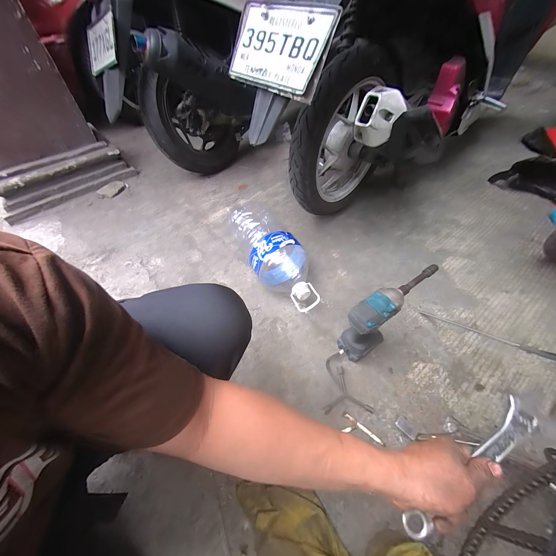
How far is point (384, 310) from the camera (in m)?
0.57
